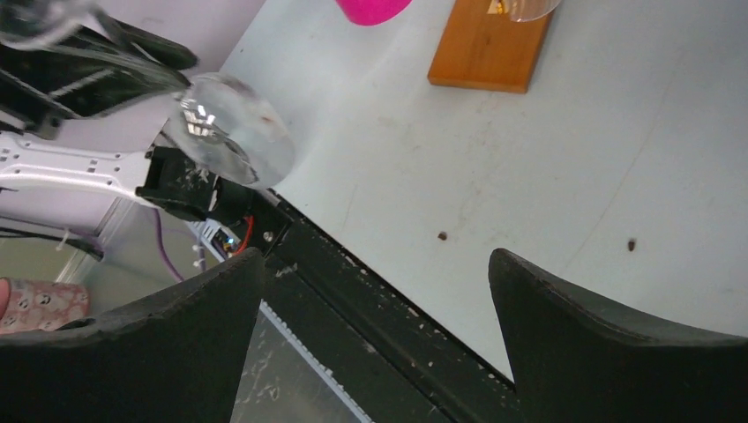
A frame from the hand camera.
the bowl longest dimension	4 in.
